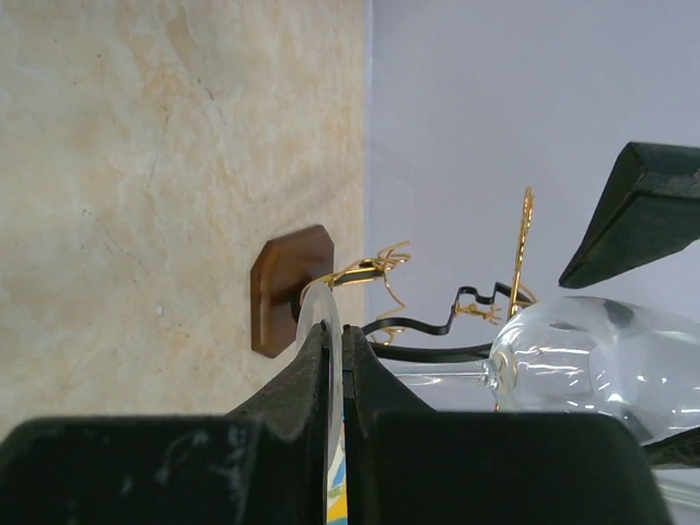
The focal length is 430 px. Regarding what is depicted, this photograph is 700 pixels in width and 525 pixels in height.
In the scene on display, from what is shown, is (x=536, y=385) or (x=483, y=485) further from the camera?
(x=536, y=385)

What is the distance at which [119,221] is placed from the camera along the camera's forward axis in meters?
0.276

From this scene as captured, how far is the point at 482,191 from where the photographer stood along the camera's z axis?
0.762 m

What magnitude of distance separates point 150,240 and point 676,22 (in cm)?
72.3

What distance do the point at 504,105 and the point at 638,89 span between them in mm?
186

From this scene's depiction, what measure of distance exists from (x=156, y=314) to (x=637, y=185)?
30.8 centimetres

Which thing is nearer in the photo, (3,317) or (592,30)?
(3,317)

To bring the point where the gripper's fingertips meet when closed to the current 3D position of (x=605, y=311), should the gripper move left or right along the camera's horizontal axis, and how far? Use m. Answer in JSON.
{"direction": "right", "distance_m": 0.112}

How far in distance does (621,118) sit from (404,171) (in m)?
0.350

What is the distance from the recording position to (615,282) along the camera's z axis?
0.710m

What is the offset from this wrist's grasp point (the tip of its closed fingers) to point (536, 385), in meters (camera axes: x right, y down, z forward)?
(0.079, 0.028, 0.024)

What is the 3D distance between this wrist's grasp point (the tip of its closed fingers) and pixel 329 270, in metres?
0.477

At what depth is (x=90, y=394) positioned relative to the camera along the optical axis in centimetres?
26.9

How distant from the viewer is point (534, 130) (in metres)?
0.696

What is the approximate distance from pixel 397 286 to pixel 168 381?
60.9cm

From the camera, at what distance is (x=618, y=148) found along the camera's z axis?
66.4 centimetres

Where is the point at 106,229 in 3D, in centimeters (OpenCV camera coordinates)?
(-15.3, -2.3, 26.7)

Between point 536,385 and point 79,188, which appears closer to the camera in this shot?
point 536,385

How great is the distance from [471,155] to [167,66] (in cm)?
56.3

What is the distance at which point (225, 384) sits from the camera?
0.421 metres

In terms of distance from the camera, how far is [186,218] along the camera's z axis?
1.108 ft

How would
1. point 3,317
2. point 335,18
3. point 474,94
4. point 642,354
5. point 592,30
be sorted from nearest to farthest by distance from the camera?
point 642,354
point 3,317
point 335,18
point 592,30
point 474,94

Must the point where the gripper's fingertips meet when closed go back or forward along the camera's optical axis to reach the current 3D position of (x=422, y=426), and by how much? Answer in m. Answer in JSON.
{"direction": "back", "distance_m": 0.116}

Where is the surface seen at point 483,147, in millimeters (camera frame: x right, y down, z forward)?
(230, -204, 732)

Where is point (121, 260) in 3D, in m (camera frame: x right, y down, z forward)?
(-0.151, -0.004, 0.281)

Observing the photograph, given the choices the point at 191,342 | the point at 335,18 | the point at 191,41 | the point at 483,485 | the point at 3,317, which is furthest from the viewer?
the point at 335,18

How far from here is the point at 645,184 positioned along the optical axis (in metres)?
0.178
